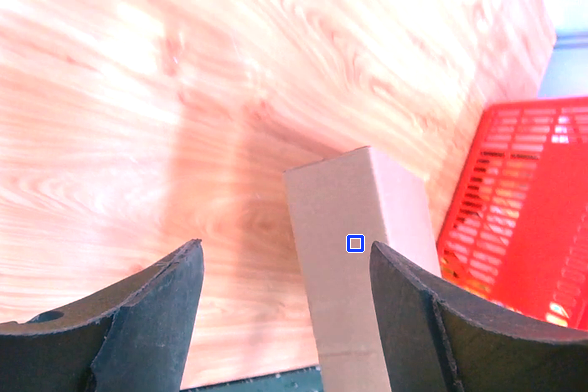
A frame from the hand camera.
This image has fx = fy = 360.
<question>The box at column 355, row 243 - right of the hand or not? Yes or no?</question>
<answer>Yes</answer>
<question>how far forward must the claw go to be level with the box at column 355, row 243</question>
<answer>About 4.4 centimetres.</answer>
